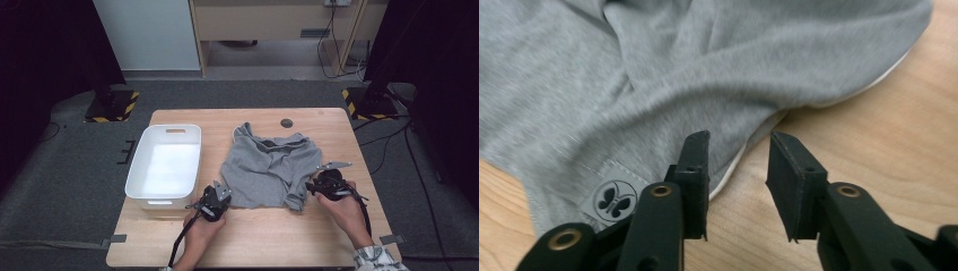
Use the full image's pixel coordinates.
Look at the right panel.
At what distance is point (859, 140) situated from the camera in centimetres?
14.5

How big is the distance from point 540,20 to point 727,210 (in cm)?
21.1

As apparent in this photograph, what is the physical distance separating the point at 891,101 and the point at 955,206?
0.214 ft

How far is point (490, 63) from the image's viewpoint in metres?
0.184

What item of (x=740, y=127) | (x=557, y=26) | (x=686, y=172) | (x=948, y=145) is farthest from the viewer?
(x=557, y=26)

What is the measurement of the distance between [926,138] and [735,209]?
0.395 ft

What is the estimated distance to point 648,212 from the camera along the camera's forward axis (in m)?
0.062

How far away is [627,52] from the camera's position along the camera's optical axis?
0.542 feet

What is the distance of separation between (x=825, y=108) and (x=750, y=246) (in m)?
0.095

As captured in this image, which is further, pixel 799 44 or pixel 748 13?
pixel 748 13

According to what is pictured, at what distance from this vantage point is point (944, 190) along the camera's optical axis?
13.2 centimetres

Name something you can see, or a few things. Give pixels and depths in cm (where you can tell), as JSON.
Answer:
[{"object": "small grey butterfly label", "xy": [613, 200], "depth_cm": 12.1}, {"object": "T-shirt", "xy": [650, 95]}]

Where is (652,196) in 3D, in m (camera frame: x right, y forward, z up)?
(-0.018, 0.069, -0.017)

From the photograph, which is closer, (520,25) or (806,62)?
(806,62)

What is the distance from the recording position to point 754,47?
13.9 cm

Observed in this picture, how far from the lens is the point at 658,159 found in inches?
4.78

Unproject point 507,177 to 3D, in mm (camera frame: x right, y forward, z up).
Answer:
(-128, 149, -26)

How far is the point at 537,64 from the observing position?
0.593ft
